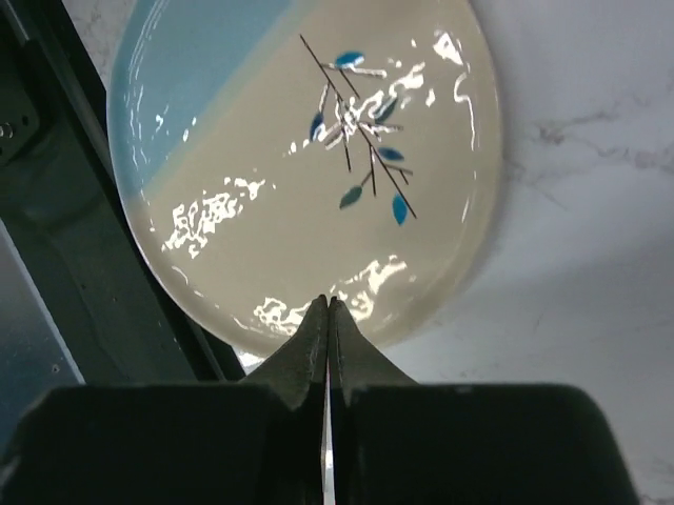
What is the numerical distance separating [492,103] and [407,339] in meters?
0.110

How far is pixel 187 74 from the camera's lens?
20.6cm

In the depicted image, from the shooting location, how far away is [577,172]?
0.501 feet

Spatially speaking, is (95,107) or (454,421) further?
(95,107)

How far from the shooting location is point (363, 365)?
0.289 ft

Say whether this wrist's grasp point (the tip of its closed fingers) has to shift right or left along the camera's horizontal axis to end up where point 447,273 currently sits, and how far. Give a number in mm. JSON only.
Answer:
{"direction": "right", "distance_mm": 51}

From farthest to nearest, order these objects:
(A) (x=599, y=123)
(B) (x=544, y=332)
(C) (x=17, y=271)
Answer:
(C) (x=17, y=271), (B) (x=544, y=332), (A) (x=599, y=123)

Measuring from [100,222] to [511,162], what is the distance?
24.8 centimetres

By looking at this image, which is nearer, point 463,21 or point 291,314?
point 463,21

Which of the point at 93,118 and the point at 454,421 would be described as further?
the point at 93,118

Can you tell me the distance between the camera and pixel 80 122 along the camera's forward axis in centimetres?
25.9

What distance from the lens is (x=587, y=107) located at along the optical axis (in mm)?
147

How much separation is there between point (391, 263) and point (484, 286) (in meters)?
0.042

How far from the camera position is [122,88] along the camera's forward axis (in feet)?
0.721

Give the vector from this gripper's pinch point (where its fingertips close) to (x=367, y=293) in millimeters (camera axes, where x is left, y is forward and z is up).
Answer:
(-17, 51, 1)

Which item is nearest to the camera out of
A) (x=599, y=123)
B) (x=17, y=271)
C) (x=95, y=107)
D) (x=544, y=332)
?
(x=599, y=123)

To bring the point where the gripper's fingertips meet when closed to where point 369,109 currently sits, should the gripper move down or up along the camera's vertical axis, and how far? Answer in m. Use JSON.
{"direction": "up", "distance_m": 0.082}

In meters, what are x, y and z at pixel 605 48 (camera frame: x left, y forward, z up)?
(-0.093, 0.141, 0.071)

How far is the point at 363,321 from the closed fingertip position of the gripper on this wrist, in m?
0.055

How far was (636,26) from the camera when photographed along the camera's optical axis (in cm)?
13.6

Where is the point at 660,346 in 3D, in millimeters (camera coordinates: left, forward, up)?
(-124, 155, -35)

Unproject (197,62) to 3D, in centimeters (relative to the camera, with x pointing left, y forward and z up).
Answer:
(6.8, 20.2, 9.4)

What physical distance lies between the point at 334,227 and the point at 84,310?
21.2 centimetres

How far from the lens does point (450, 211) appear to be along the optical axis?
0.174m

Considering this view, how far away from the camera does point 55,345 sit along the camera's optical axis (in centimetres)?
32.3

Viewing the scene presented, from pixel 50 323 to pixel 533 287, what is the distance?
34.2cm

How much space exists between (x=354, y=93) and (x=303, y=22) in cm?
3.9
